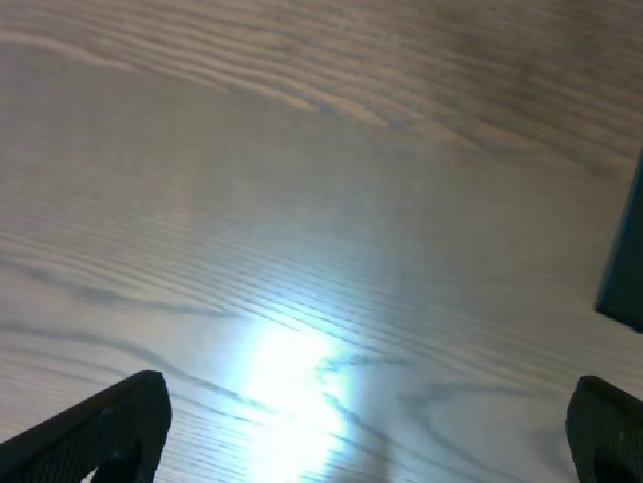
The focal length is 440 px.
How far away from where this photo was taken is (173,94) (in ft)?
1.246

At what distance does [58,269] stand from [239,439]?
0.716 ft

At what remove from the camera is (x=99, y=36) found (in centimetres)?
39.0

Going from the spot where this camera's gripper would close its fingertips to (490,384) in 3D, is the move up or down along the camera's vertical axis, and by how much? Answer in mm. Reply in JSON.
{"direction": "down", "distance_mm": 83}

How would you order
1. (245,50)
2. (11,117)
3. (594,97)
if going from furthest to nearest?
(11,117) > (245,50) > (594,97)

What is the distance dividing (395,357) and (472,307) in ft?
0.245

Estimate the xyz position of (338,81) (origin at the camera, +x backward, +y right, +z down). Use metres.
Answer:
(-0.355, 0.014, -0.130)

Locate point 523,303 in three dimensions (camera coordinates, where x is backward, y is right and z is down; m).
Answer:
(-0.336, 0.162, 0.050)

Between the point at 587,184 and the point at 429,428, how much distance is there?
235 mm

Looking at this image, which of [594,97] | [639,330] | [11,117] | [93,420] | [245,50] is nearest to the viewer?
[93,420]

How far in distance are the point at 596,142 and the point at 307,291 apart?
0.260 metres

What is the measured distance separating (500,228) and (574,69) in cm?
13.7

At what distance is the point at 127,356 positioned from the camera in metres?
0.398

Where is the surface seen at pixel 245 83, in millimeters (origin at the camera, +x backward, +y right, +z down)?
(-368, -62, -130)

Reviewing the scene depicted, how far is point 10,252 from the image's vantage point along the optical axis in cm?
41.3

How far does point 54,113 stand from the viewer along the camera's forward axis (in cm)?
40.0

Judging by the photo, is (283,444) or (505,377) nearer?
(505,377)

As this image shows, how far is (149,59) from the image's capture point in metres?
0.382

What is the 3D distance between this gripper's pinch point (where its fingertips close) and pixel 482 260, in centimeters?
27.4

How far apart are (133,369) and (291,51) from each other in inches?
11.98

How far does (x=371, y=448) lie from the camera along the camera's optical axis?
14.30 inches

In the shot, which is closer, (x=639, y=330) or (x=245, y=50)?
(x=639, y=330)

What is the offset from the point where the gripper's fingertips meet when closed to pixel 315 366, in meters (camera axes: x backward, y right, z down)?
(-0.274, -0.013, 0.072)

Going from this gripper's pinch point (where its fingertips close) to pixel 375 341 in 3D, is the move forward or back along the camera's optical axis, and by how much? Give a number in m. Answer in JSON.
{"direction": "forward", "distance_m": 0.263}

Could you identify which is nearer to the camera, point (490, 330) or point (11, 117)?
point (490, 330)

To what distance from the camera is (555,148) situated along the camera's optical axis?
32.6cm

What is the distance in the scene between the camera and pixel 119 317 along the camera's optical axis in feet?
1.304
